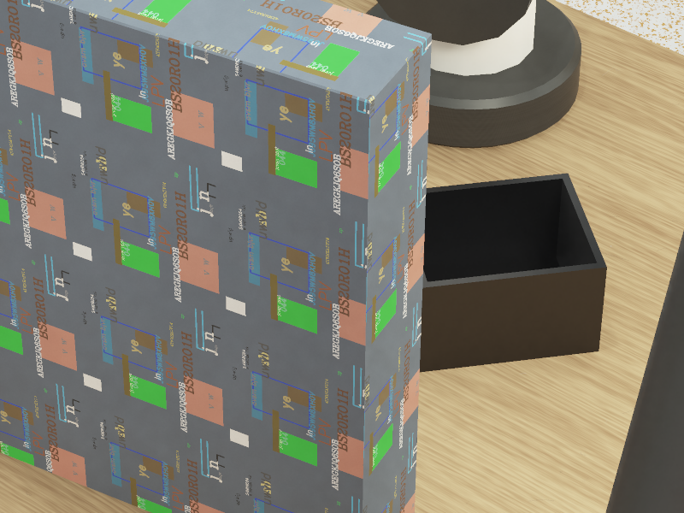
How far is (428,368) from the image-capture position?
1.299 metres

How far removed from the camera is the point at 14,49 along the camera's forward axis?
1074mm

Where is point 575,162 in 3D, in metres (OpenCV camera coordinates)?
(0.137, -0.055, 1.443)

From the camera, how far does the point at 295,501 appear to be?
1.158 meters

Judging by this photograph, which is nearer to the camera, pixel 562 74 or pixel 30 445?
pixel 30 445

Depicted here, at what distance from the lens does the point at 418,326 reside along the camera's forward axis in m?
1.129

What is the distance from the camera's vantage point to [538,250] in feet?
4.475

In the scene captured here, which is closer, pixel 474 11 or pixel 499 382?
pixel 499 382

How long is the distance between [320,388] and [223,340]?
0.050 metres

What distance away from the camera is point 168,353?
1.141 meters

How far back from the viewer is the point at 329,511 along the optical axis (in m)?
1.150

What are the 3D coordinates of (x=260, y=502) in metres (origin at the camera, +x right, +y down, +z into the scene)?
(-0.039, 0.117, 1.171)

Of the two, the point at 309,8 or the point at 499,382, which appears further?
the point at 499,382

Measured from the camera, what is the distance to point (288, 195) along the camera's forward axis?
3.424 ft

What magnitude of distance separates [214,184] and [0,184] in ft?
0.402

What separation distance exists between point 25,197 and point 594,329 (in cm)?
33.6

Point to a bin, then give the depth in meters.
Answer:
[515, 300], 1.280 meters

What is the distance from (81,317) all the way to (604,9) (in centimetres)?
179.2
